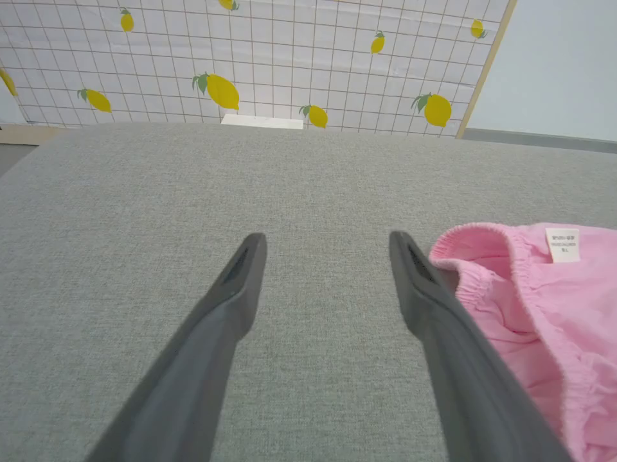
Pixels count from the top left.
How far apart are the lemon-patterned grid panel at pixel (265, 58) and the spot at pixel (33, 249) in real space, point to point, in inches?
Approximately 25.5 inches.
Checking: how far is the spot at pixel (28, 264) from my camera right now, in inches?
I'd estimate 8.3 inches.
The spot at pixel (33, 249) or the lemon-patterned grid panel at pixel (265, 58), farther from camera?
The lemon-patterned grid panel at pixel (265, 58) lies farther out.
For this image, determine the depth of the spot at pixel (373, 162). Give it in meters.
It's 0.316 meters away.
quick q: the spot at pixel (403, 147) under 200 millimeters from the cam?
No
